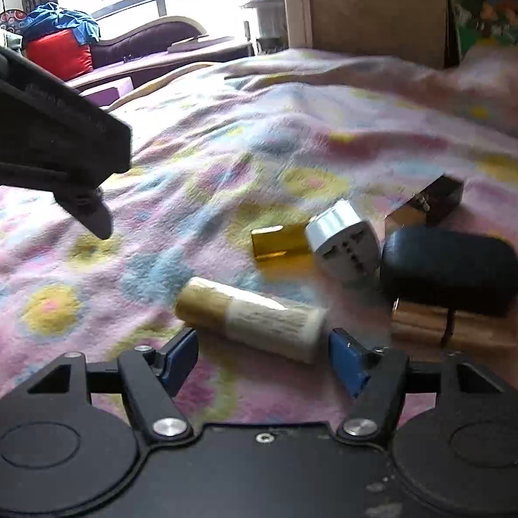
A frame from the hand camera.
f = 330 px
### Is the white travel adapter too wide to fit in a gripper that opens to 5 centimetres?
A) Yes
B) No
B

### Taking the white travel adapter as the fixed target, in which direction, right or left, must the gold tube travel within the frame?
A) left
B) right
A

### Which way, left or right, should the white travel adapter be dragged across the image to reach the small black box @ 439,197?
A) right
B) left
A

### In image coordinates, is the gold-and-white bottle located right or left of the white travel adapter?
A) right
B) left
B

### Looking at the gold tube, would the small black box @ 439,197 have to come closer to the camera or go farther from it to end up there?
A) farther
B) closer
B

